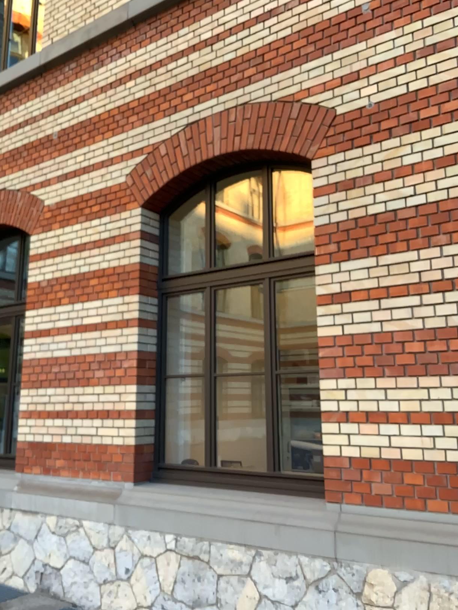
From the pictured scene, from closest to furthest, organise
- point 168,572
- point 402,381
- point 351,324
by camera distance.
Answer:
1. point 402,381
2. point 351,324
3. point 168,572

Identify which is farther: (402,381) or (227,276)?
(227,276)

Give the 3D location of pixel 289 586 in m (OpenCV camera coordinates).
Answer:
(0.38, 1.78, 3.89)

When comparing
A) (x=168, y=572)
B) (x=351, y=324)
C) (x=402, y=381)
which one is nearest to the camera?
(x=402, y=381)

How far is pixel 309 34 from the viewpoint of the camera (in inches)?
179

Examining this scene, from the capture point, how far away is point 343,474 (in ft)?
12.8

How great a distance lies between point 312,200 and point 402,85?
3.17 ft

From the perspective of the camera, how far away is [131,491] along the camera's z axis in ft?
15.8

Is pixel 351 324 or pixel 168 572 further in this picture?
pixel 168 572

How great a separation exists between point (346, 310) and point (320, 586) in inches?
67.7

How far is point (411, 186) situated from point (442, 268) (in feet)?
1.92

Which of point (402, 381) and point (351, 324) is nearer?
point (402, 381)

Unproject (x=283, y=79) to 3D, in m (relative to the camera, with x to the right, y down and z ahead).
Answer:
(0.43, -1.75, 4.61)

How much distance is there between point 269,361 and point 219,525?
4.03 ft

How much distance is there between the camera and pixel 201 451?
15.9 feet

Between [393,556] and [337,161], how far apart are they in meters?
2.55

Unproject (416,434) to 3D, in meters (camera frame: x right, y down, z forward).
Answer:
(1.12, 0.77, 3.66)

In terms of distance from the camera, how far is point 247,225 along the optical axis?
4933 mm

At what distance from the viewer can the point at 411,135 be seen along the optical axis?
391 cm

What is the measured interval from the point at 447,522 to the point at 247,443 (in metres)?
1.68

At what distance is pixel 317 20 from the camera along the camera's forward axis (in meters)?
4.52

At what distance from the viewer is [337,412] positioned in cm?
399

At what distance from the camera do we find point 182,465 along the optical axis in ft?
16.1
